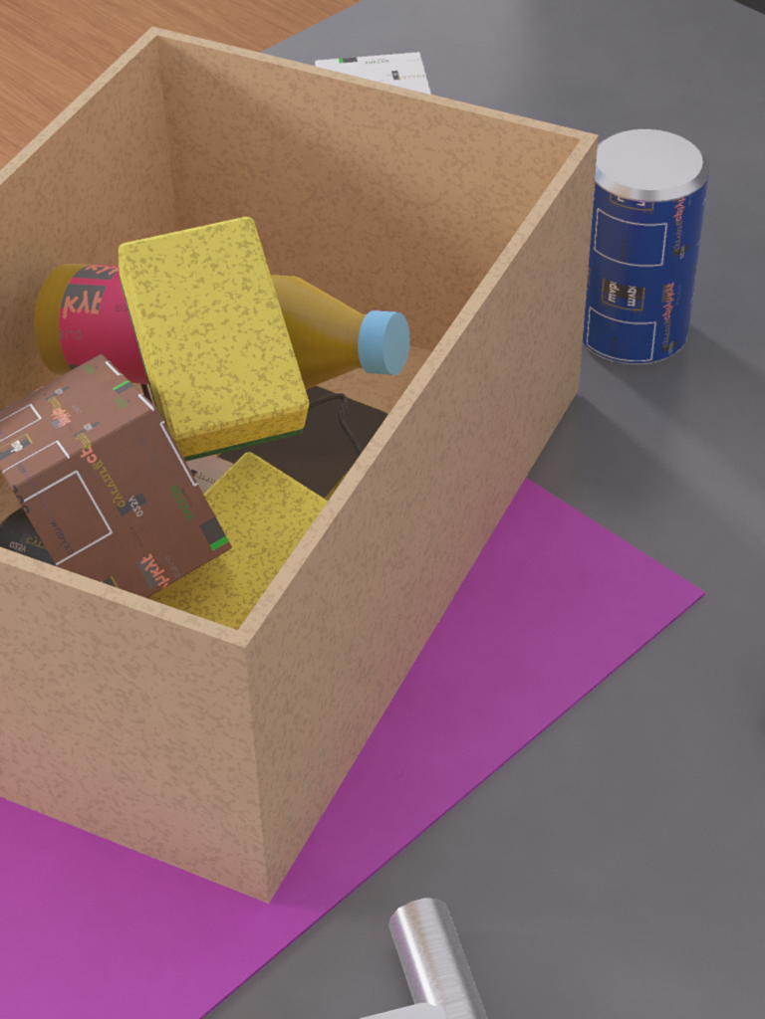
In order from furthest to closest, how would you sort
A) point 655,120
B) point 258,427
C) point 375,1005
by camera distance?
point 655,120 > point 258,427 > point 375,1005

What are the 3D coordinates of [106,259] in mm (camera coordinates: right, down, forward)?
(-154, -139, 1074)

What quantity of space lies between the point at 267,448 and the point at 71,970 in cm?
32.6

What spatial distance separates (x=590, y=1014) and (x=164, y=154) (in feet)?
1.796

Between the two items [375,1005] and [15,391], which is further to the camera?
[15,391]

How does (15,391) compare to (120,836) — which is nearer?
(120,836)

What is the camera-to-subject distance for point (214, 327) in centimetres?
87.1

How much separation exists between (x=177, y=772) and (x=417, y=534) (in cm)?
16.4

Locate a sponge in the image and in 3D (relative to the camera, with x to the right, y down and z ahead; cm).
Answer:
(213, 337), at (-7.6, -7.7, 87.0)

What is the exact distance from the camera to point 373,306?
1115 mm

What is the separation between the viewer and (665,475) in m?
1.049

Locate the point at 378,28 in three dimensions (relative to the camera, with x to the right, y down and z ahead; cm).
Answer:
(-0.3, -34.5, 138.5)

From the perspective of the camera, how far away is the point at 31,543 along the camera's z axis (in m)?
0.937

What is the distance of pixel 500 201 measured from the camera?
3.361 ft

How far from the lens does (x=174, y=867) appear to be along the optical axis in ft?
2.844

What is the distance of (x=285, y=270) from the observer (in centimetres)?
112.7

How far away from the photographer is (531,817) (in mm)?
887

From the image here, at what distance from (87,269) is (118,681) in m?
0.275
